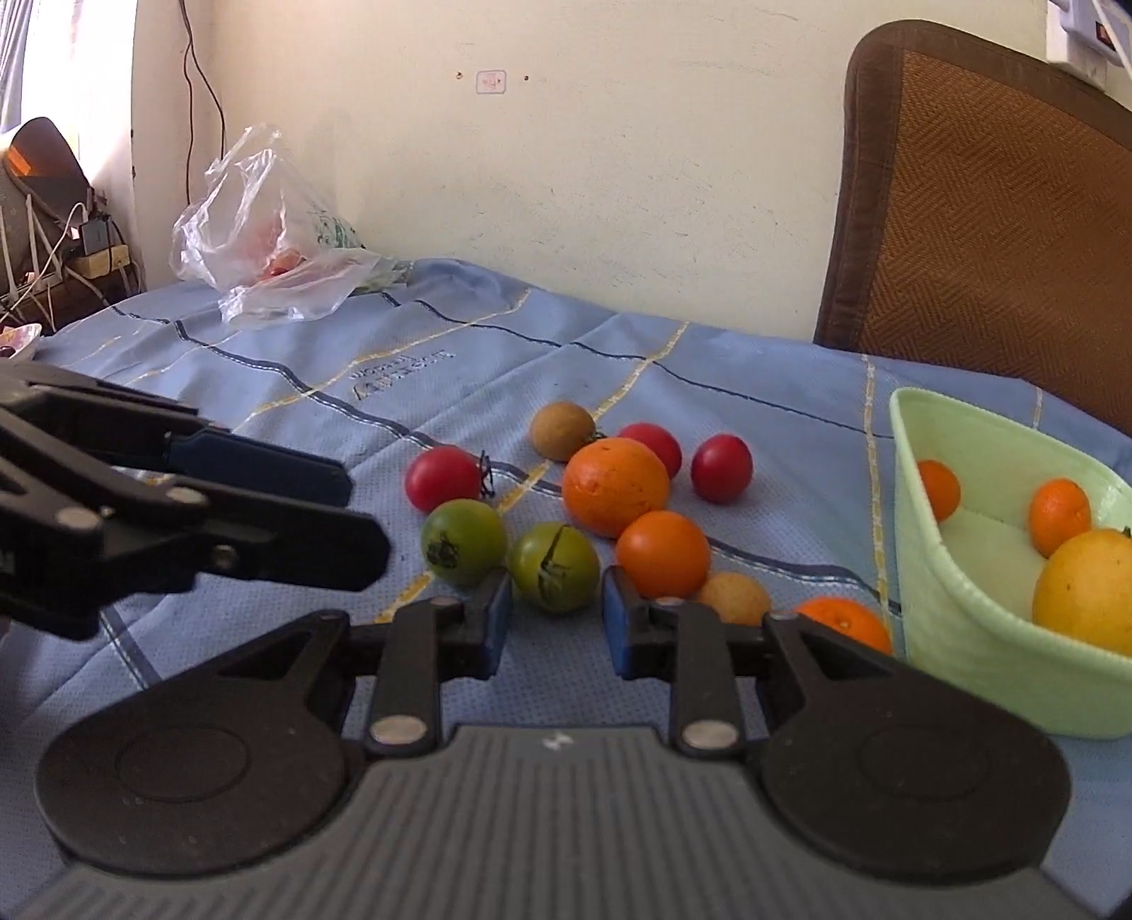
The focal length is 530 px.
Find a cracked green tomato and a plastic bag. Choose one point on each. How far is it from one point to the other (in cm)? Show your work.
Cracked green tomato: at (555, 576), depth ≈ 15.3 cm
Plastic bag: at (272, 230), depth ≈ 38.5 cm
Difference in the image plane ≈ 33.7 cm
Depth difference = 38.5 − 15.3 = 23.2 cm
Total distance = √(difference in the image plane² + depth difference²) = √(33.7² + 23.2²) = 40.9 cm
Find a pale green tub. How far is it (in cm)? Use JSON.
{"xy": [976, 637], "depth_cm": 10.1}
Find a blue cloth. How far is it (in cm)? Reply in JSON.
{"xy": [708, 367], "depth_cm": 36.1}
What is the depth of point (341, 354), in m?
0.337
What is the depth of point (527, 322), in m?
0.427
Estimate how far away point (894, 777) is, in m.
0.039
